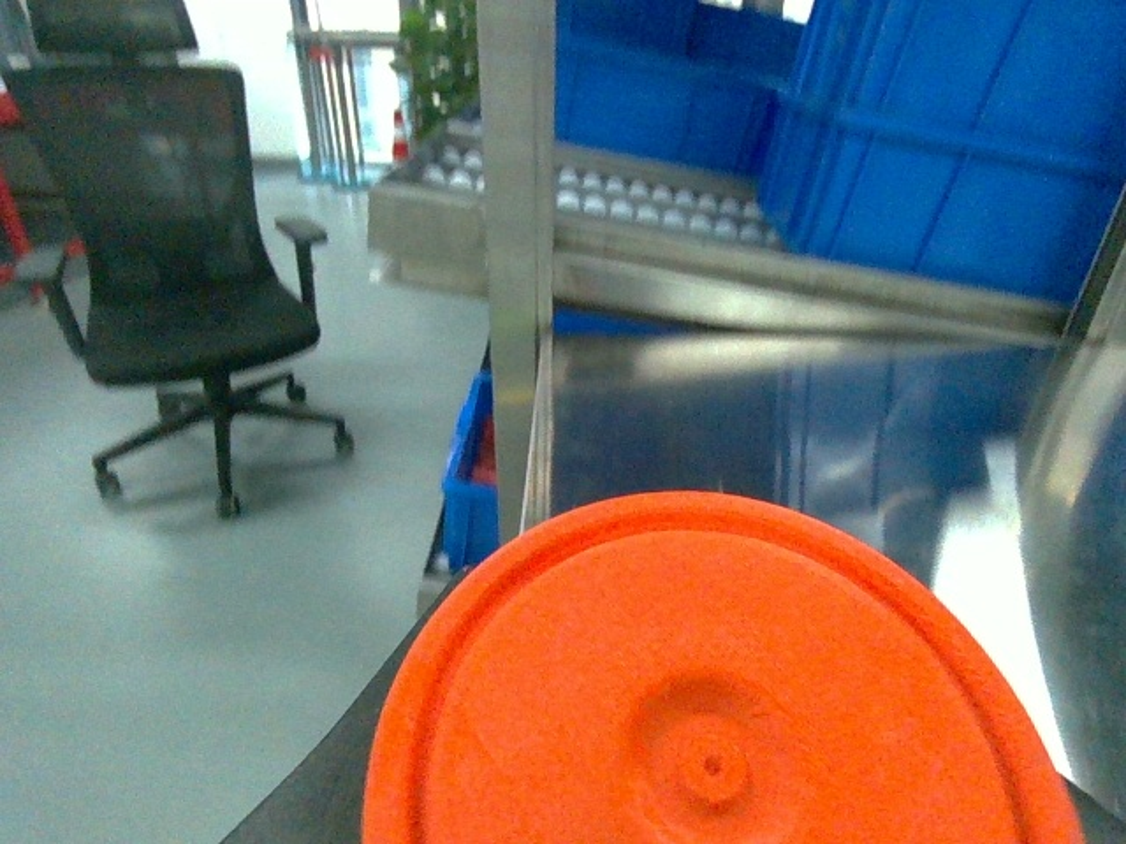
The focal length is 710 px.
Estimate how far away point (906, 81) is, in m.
0.713
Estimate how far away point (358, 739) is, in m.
0.071
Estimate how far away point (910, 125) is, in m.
0.722
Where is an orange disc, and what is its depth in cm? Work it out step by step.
Pixel: (711, 686)
Endpoints: (400, 667), (996, 667)
Size in the image = 996 - 400 = 596 px
Real size ~ 5.7 cm
Depth = focal length * real size / size in the image = 710 * 5.7 / 596 = 6.8 cm
